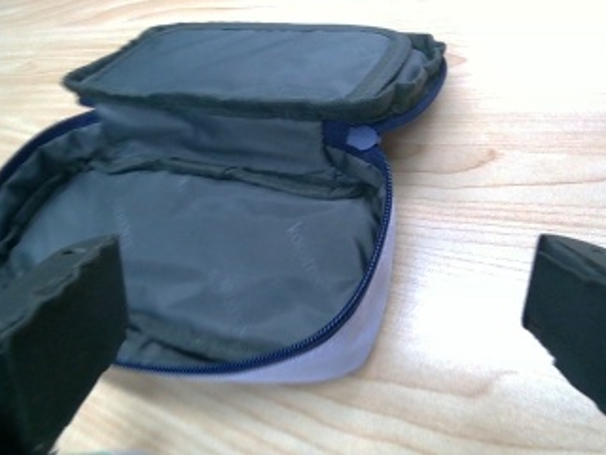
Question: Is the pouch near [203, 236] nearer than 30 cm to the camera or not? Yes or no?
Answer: yes

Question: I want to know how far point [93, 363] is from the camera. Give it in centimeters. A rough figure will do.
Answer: approx. 7 cm

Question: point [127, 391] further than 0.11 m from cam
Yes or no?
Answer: yes

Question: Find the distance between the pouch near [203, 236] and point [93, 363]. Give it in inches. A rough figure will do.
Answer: approx. 6 in

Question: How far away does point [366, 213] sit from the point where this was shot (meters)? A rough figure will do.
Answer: approx. 0.19 m

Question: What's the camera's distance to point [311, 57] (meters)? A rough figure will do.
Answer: approx. 0.21 m

